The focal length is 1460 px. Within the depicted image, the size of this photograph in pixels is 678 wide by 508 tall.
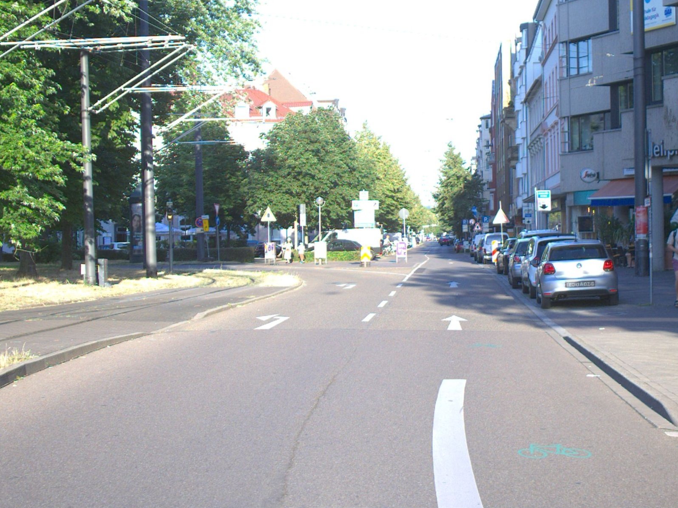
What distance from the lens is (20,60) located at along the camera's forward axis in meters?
36.2

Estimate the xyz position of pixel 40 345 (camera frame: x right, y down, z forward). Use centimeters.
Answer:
(-416, 127, 2034)

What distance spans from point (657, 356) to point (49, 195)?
22926 mm

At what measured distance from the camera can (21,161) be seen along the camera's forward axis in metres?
34.8

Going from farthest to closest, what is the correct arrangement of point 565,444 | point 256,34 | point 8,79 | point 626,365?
point 256,34 → point 8,79 → point 626,365 → point 565,444

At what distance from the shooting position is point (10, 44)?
105 feet

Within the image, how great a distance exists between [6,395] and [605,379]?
638 centimetres

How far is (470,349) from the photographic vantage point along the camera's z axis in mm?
20425

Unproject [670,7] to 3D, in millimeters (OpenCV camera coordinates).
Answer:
(10853, -8018, 47781)

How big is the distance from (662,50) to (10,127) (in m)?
23.5

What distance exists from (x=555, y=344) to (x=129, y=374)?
23.6 feet

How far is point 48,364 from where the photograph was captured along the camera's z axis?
16.7 meters

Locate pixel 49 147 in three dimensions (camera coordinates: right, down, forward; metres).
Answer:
(-7.05, -2.58, 35.47)

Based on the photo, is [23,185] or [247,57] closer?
[23,185]

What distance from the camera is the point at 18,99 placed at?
113 ft

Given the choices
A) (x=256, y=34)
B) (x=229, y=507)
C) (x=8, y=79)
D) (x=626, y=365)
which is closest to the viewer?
(x=229, y=507)

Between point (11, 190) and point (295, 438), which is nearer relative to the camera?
point (295, 438)

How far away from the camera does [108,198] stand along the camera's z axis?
52043 mm

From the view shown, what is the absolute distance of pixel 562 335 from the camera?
23319 millimetres

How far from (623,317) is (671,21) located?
2270 centimetres

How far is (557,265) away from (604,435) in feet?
65.9

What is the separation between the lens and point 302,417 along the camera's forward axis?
1265 centimetres

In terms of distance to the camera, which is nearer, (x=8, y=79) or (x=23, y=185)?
(x=8, y=79)
